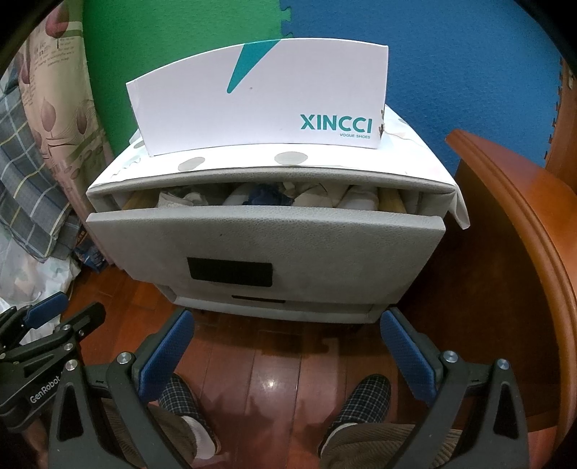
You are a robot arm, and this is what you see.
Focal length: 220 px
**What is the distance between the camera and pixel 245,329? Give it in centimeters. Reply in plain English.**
The estimated depth of pixel 245,329 from the camera is 53.2 cm.

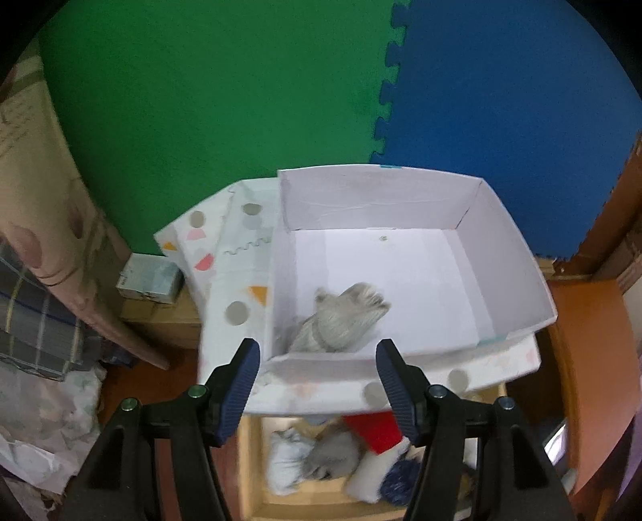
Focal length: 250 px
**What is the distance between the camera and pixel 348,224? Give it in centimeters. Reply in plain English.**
The estimated depth of pixel 348,224 from the camera is 35.2 cm.

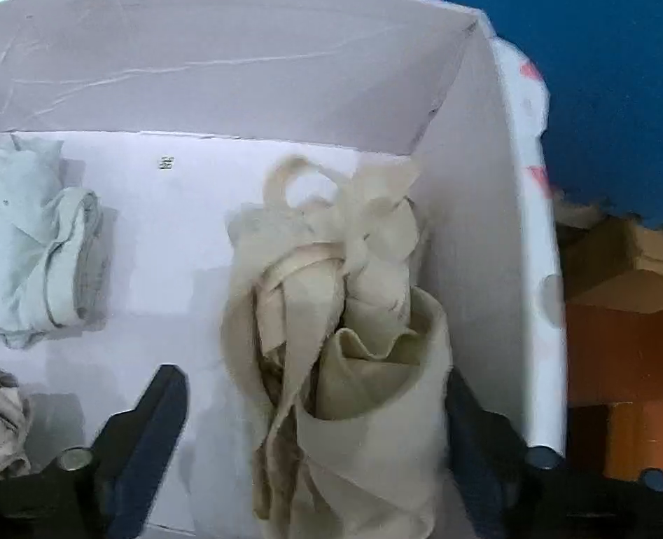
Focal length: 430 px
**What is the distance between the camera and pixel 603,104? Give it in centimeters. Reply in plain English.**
The estimated depth of pixel 603,104 from the camera is 36.5 cm.

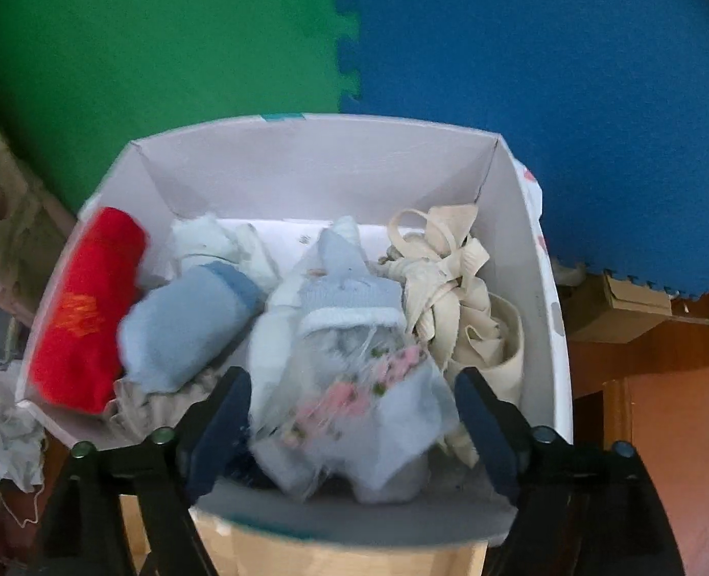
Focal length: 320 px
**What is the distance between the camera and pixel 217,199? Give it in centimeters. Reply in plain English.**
The estimated depth of pixel 217,199 from the camera is 26.1 cm.

